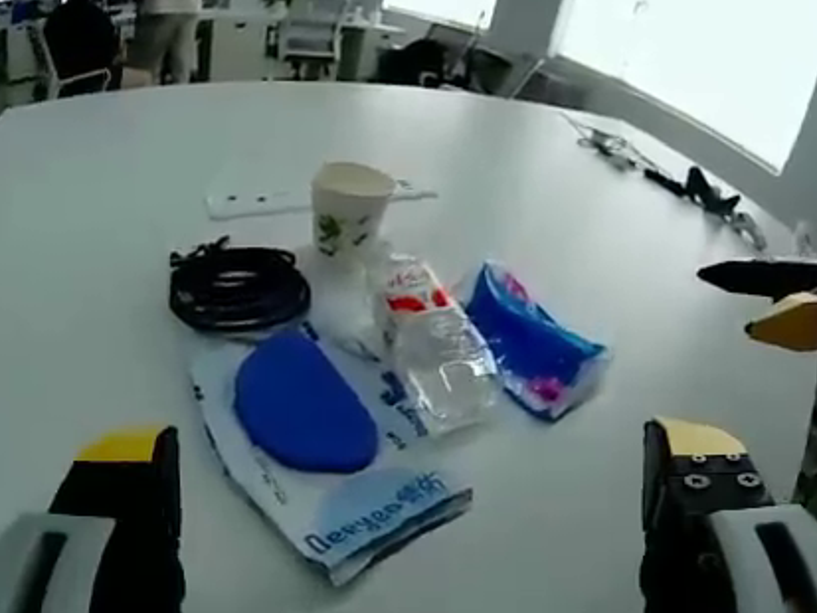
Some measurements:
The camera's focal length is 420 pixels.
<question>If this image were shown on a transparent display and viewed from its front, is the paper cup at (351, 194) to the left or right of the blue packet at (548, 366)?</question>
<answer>left</answer>
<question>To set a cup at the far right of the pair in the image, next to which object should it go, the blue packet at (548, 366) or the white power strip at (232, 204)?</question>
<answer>the blue packet</answer>
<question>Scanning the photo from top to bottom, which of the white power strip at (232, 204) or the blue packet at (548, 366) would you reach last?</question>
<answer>the blue packet</answer>
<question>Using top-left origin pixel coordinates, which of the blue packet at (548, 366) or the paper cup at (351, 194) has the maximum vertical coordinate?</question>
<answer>the blue packet</answer>
